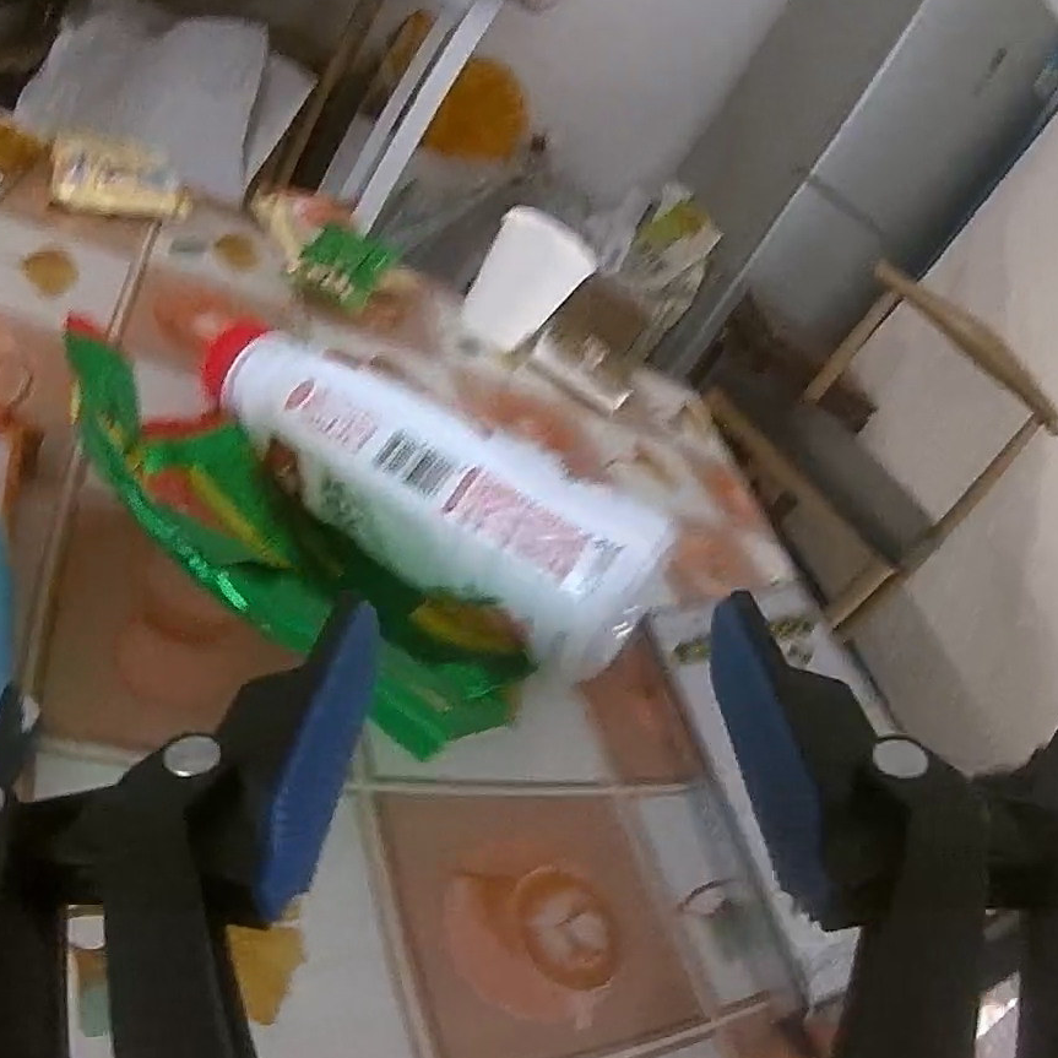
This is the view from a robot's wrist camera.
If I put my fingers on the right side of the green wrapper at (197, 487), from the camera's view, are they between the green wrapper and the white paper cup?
Yes.
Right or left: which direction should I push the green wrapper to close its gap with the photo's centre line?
Right.
